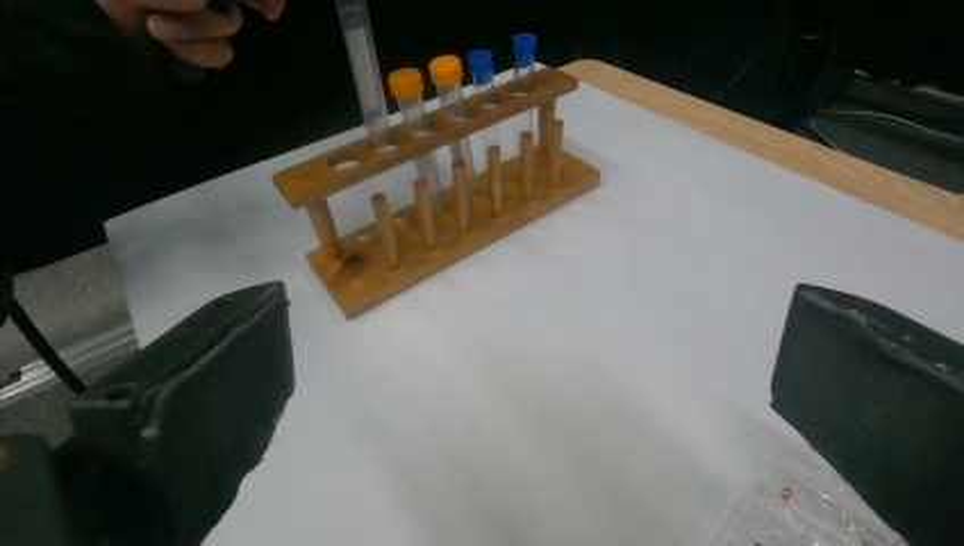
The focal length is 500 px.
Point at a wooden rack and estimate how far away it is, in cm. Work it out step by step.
Position in the image: (374, 262)
Endpoints: (320, 242), (560, 139)
Size in pixels = √((560 - 320)² + (242 - 139)²) = 261 px
Actual size ≈ 19.7 cm
Depth = focal length · actual size / size in pixels = 500 · 19.7 / 261 = 37.7 cm
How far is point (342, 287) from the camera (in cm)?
33.7
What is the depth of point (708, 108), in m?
0.555
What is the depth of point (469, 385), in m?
0.290
